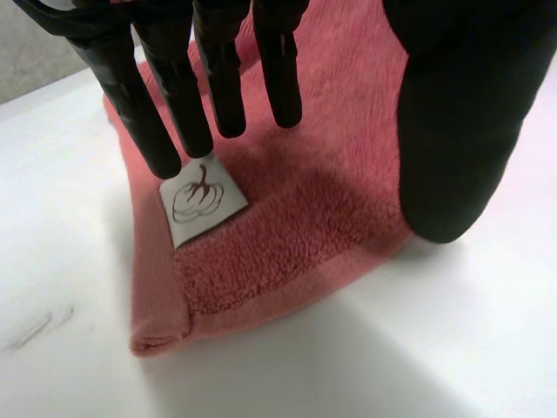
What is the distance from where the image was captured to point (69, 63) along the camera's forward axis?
56.1cm

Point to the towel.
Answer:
(305, 236)

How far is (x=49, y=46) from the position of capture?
0.538 meters

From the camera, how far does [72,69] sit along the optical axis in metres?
0.567

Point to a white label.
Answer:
[201, 203]
